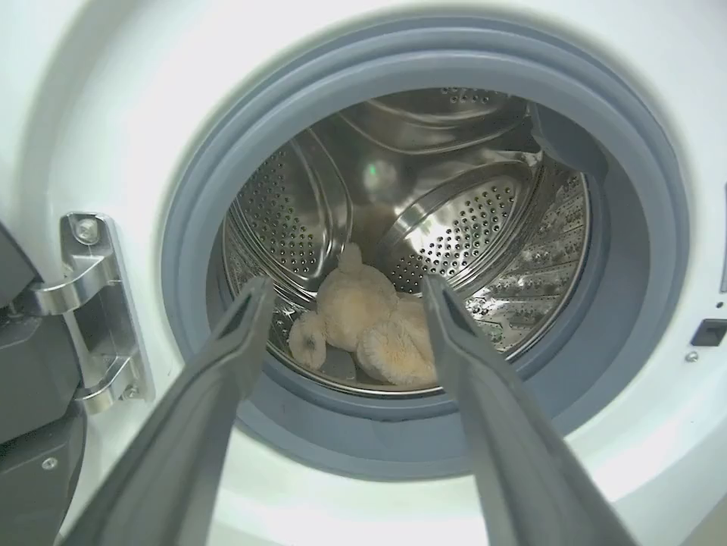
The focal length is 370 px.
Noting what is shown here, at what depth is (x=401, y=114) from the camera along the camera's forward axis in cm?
52.5

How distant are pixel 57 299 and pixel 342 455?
23.3cm

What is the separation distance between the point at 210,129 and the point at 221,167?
2.0cm

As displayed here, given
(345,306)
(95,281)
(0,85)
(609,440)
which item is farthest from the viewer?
(345,306)

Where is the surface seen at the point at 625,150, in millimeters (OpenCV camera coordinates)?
(139, -65, 193)

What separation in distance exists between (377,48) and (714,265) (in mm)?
250

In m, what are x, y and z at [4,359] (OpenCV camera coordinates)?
(-0.174, 0.042, 0.170)

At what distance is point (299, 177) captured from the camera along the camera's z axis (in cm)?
56.4

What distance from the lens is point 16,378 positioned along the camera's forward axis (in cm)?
17.7

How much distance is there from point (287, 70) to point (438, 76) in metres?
0.074

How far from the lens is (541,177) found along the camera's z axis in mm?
581

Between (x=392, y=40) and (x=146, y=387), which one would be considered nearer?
(x=392, y=40)

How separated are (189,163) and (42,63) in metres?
0.073

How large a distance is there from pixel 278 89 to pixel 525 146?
0.493 meters

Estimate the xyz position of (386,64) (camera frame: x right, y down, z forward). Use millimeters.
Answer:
(10, -101, 174)

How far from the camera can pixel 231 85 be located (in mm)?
177

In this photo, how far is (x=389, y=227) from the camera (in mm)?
611

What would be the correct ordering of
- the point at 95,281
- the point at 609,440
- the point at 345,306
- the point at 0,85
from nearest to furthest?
1. the point at 0,85
2. the point at 95,281
3. the point at 609,440
4. the point at 345,306

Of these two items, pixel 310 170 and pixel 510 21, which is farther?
pixel 310 170

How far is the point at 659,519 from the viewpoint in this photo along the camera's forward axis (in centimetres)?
33.7

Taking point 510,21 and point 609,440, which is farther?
point 609,440

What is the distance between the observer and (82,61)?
0.161 m

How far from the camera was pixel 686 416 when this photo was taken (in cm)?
28.9
